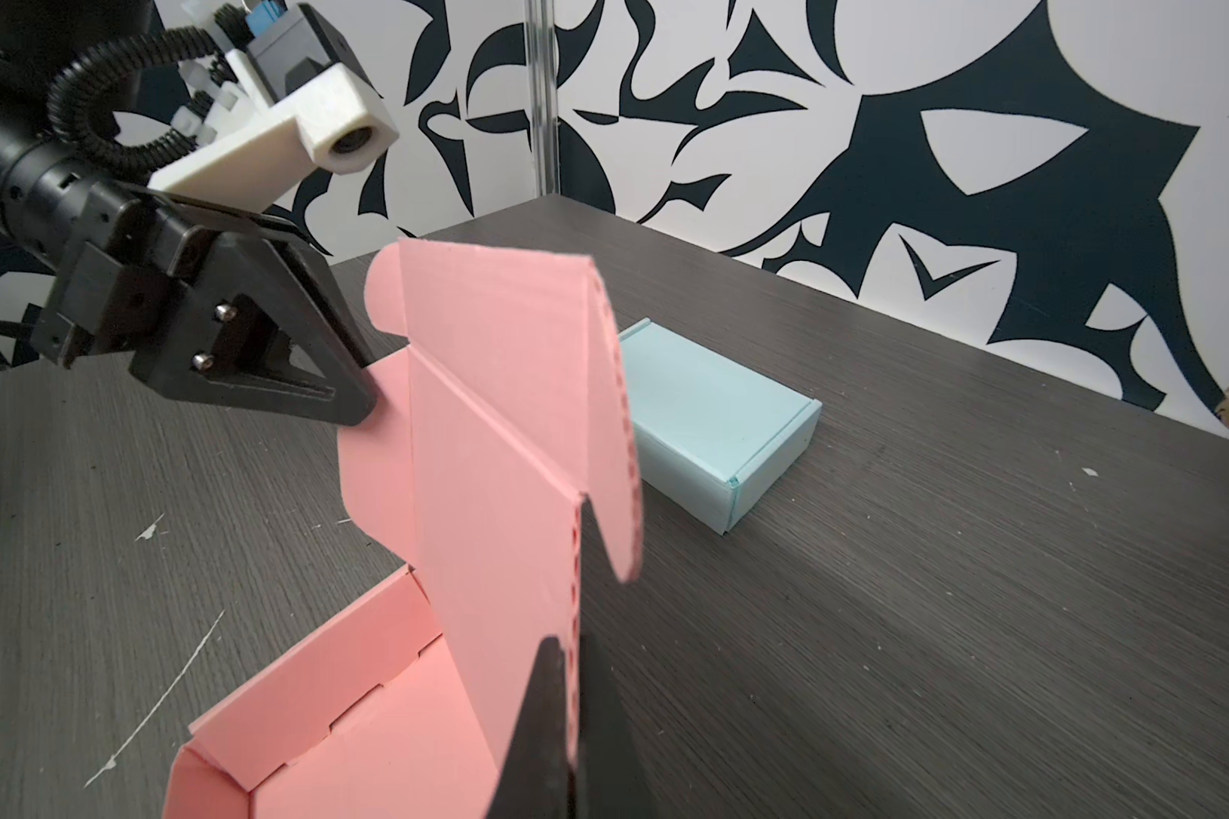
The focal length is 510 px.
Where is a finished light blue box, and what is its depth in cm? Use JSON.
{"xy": [720, 424], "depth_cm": 32.8}
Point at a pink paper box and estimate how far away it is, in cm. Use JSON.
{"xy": [373, 722], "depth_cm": 23.3}
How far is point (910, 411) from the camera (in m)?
0.393
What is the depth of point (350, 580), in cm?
29.9
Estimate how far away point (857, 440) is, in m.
0.370
